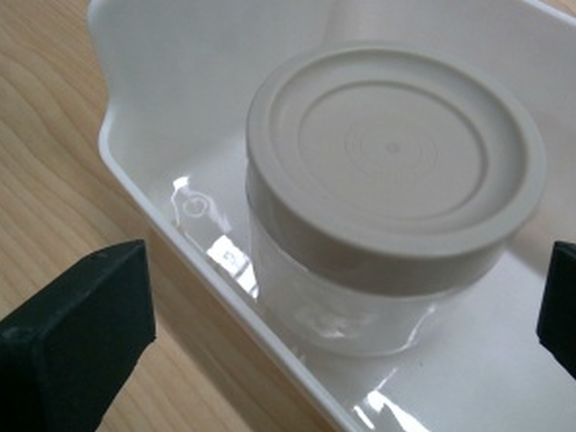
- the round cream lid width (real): 7.3 centimeters
